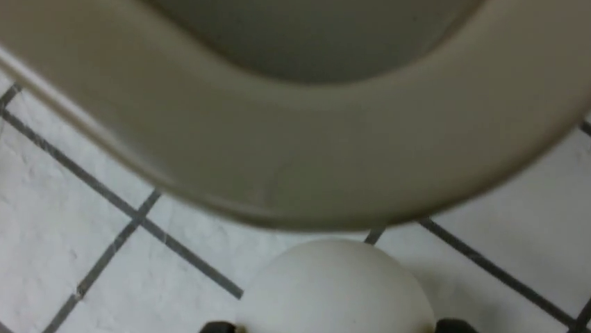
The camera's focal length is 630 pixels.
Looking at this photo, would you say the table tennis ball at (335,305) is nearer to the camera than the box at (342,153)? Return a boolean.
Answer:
False
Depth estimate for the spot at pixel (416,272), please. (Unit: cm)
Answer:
Roughly 14 centimeters
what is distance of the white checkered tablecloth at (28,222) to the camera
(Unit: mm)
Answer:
Roughly 155 millimeters
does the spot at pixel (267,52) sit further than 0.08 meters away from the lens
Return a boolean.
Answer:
True
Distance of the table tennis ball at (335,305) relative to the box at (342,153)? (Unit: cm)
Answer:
Roughly 5 centimeters
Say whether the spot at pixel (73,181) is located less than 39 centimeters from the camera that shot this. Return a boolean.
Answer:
True
